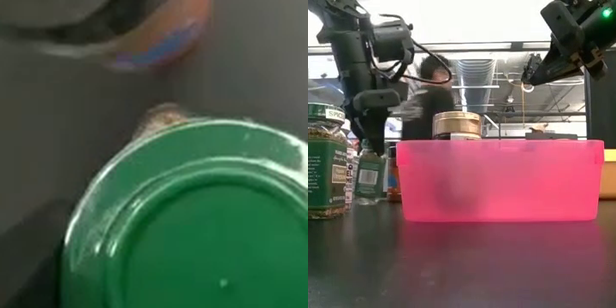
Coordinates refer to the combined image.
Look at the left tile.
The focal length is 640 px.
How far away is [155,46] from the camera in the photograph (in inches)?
5.68

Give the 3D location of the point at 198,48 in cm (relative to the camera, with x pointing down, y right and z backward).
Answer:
(-3.2, 1.4, -19.4)

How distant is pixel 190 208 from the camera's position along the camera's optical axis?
0.279ft

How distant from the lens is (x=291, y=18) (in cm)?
19.0

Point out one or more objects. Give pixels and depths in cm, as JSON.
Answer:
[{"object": "green-lidded jar", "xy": [222, 283], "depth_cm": 8.5}]

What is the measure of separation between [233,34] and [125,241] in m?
0.121

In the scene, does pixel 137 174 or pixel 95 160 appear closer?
pixel 137 174

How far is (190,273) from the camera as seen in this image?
0.085 m

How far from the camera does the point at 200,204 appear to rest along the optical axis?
85 millimetres

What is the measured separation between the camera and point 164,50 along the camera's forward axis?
15.7 centimetres

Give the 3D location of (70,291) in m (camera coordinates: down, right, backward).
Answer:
(0.018, -0.011, -0.088)

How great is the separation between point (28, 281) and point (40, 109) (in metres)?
0.130

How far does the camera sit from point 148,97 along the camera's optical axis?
0.197 metres

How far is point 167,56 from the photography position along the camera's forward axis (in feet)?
0.569

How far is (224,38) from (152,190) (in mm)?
117
